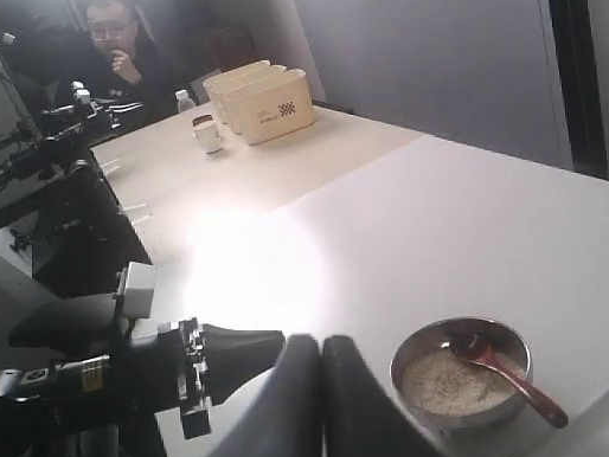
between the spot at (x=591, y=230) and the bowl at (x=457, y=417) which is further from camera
The spot at (x=591, y=230)
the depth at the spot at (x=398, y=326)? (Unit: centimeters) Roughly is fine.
Approx. 76 centimeters
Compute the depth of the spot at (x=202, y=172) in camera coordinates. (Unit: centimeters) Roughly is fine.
Approx. 158 centimeters
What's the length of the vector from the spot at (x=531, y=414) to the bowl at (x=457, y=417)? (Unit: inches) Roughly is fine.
Approx. 4 inches
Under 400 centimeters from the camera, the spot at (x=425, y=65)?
Yes
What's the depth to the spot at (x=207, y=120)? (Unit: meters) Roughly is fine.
Approx. 1.78 meters
